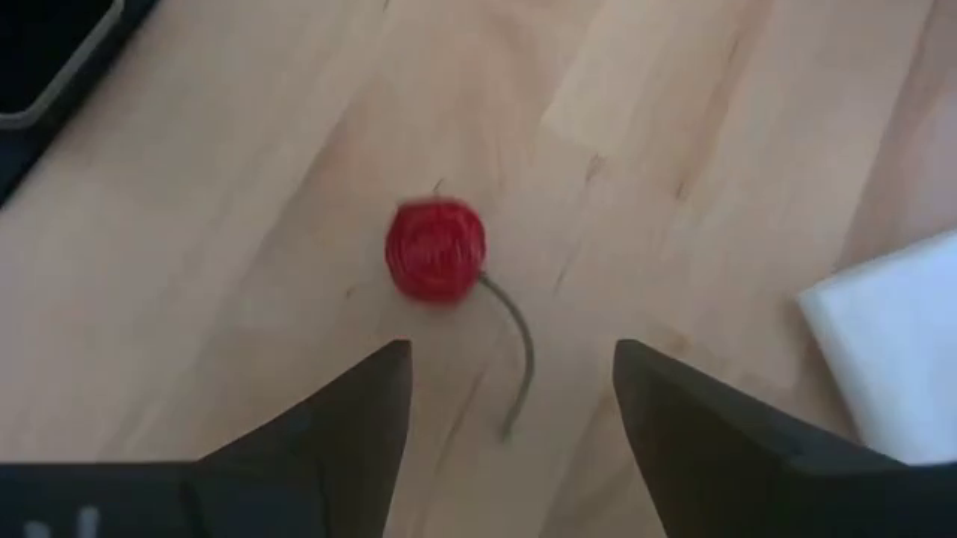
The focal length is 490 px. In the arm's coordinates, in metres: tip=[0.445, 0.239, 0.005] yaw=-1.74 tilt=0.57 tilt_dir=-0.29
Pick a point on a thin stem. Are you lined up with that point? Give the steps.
Thin stem: at (530, 351)
Going straight down, the gripper lands at: (514, 356)
Error right in the picture ≈ 0.004 m
Error up in the picture ≈ 0.002 m
Picture right, in the arm's axes = (cos(yaw), sin(yaw)) = (cos(-1.74), sin(-1.74)) = (-0.168, -0.986)
Picture up, in the arm's axes = (-sin(yaw), cos(yaw)) = (0.986, -0.168)
Move = error right × picture right + error up × picture up = 0.004 × (-0.168, -0.986) + 0.002 × (0.986, -0.168) = (0.001, -0.004) m
Goal = tip + move = (0.445, 0.239) + (0.001, -0.004) = (0.446, 0.235) m
Length of the move = √(0.001² + (-0.004)²) = 0.004 m
Lined up (within 0.02 m)? 0.004 < 0.02, so yes
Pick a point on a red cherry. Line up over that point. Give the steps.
Red cherry: at (435, 248)
Going straight down, the gripper lands at: (514, 356)
Error right in the picture ≈ -0.019 m
Error up in the picture ≈ 0.024 m
Picture right, in the arm's axes = (cos(yaw), sin(yaw)) = (cos(-1.74), sin(-1.74)) = (-0.168, -0.986)
Picture up, in the arm's axes = (-sin(yaw), cos(yaw)) = (0.986, -0.168)
Move = error right × picture right + error up × picture up = -0.019 × (-0.168, -0.986) + 0.024 × (0.986, -0.168) = (0.027, 0.015) m
Goal = tip + move = (0.445, 0.239) + (0.027, 0.015) = (0.472, 0.254) m
Length of the move = √(0.027² + 0.015²) = 0.031 m
Lined up before the move (within 0.02 m)? 0.031 ≥ 0.02, so no
